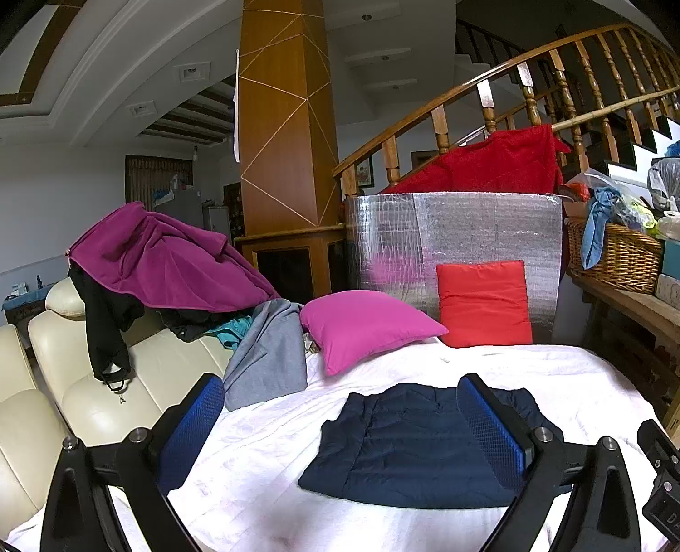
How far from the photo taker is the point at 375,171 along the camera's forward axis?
4.218 metres

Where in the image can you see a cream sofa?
(66, 383)

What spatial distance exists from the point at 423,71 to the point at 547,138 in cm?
297.3

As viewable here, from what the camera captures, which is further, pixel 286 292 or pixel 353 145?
pixel 353 145

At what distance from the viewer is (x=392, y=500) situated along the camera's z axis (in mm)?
324

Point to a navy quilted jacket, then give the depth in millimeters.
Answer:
(406, 447), 416 millimeters

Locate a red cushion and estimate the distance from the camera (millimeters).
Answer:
[483,297], 1018 millimeters

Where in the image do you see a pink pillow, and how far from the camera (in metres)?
(364,324), 0.791 metres

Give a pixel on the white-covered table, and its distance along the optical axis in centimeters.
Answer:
[265, 506], 35.3 centimeters

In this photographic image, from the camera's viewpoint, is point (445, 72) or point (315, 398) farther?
point (445, 72)

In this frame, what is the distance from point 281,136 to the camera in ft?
3.516

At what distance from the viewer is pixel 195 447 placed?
78 mm

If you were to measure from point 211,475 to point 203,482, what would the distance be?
27mm

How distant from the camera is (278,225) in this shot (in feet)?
3.798

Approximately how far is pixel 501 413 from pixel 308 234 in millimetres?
1074

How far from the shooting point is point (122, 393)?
1.487 ft

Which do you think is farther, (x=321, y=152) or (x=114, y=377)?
(x=321, y=152)

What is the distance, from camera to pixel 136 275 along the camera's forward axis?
607mm

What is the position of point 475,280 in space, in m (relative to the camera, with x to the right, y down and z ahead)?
(0.564, 0.011, 1.069)

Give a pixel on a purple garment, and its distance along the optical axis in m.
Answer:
(157, 262), 0.633 m

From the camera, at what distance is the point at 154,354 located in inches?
23.78

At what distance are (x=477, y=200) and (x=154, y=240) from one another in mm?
1193

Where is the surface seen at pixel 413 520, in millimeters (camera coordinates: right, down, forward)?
(120, 388, 307)
